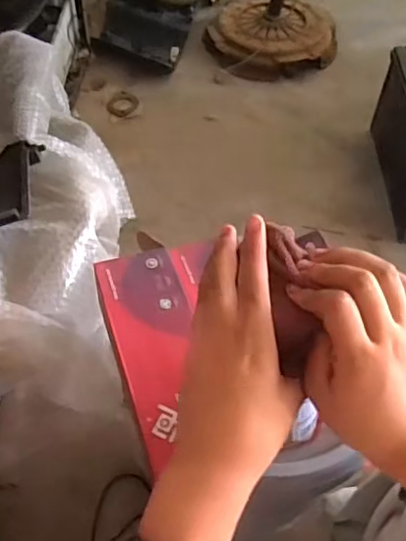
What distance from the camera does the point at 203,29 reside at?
5.257ft

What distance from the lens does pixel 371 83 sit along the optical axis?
1.456 meters

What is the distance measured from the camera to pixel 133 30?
1.609 meters

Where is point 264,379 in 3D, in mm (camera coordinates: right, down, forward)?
(36, 64, 338)

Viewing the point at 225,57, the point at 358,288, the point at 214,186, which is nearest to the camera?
the point at 358,288

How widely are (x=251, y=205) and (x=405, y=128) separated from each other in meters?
0.344

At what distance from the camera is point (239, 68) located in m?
1.508

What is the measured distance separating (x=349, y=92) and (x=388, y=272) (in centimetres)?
120.4

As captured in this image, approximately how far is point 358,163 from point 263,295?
1.078m

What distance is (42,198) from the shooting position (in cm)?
83.0

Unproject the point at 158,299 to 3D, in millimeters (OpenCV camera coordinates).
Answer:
(-45, 30, 582)

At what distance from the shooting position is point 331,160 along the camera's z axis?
1.339 m

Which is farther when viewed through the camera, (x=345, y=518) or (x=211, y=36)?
(x=211, y=36)

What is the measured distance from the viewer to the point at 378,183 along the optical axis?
1300 millimetres

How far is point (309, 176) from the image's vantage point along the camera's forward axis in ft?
4.335

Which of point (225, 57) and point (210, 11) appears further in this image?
point (210, 11)

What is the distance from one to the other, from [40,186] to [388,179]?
766 millimetres

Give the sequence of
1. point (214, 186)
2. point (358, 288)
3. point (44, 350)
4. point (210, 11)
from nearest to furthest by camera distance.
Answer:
point (358, 288) → point (44, 350) → point (214, 186) → point (210, 11)

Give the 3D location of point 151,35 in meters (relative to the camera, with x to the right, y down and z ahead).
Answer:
(-0.143, -0.653, 1.602)

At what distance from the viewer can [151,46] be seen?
1.587 meters

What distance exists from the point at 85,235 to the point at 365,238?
0.668 meters

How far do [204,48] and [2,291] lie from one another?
1.109m
